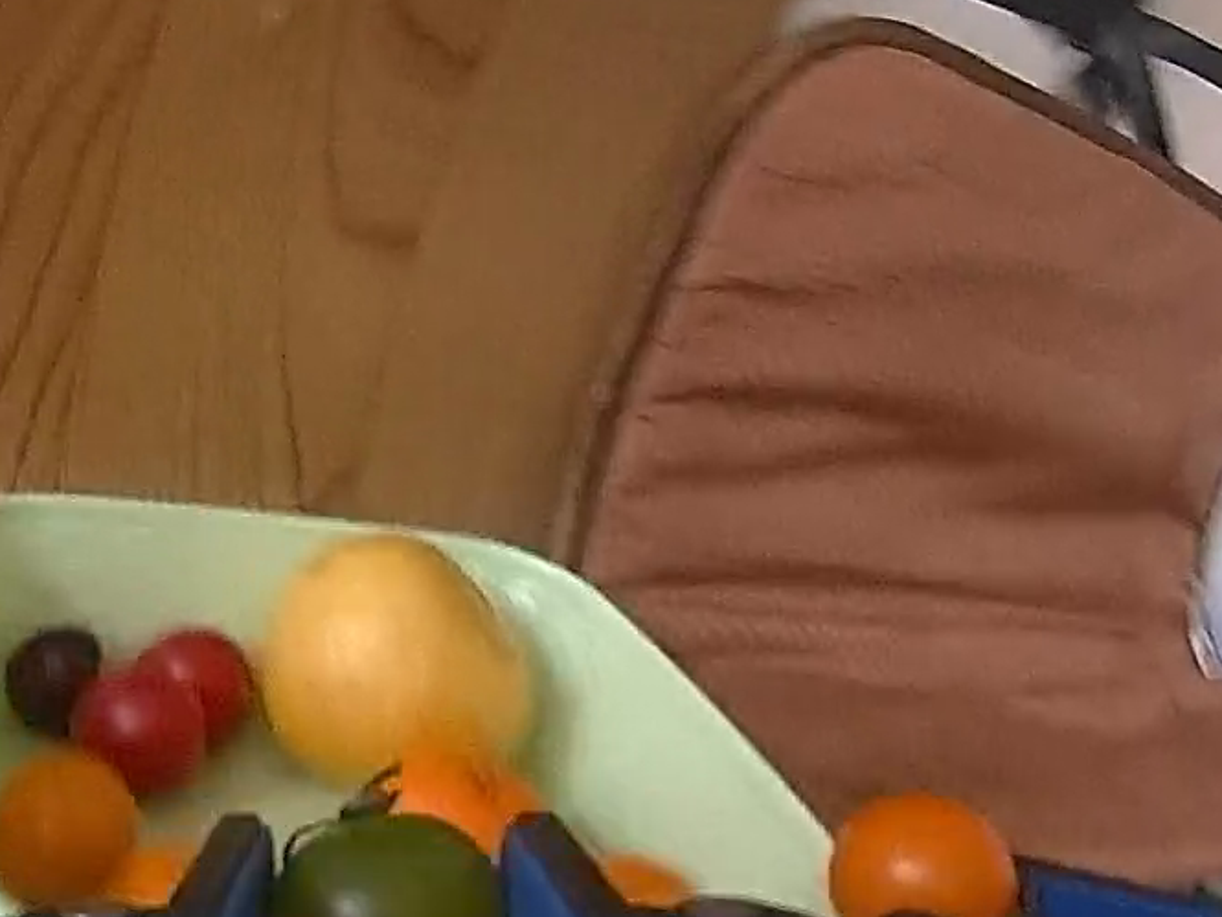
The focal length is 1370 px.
Q1. Imagine showing someone this image flipped left-to-right; which object would they see farther right, the orange at (61, 822) or the yellow fruit at (388, 647)?
A: the orange B: the yellow fruit
A1. A

Q2. Suppose the planner mirrors the frame horizontally. Which side, left or right, holds the orange at (61, 822)?
A: right B: left
A2. A

Q3. A curtain drawn sideways across the camera's view hides the yellow fruit at (388, 647) sooner than the dark purple fruit at (52, 664). Was it drawn from the right or left?
A: right B: left
A3. A

